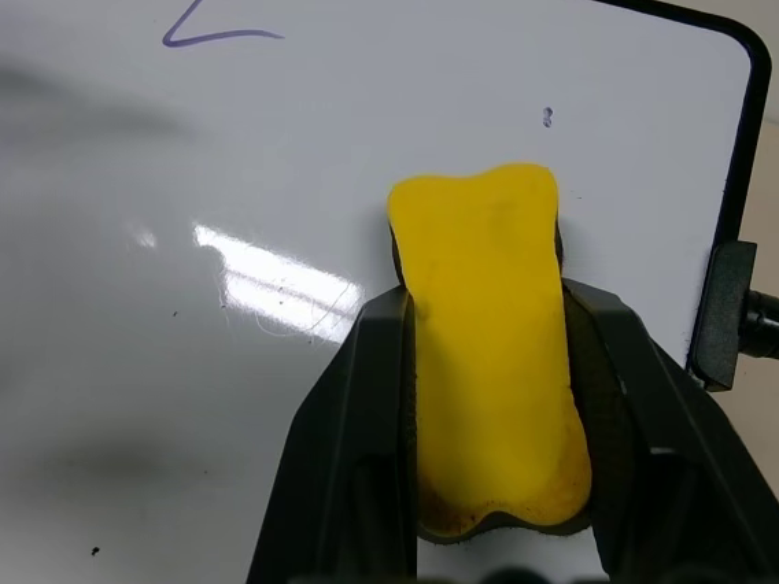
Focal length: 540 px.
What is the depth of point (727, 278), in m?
0.12
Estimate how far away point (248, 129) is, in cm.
14.2
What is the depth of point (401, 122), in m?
0.14
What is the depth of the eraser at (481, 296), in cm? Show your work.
Real size ≈ 6.3 cm
Endpoints: (467, 176), (508, 514)
Apparent size = √((508 − 467)² + (514 − 176)²) = 340 px
Distance = focal length × real size / apparent size = 540 × 6.3 / 340 = 10.0 cm
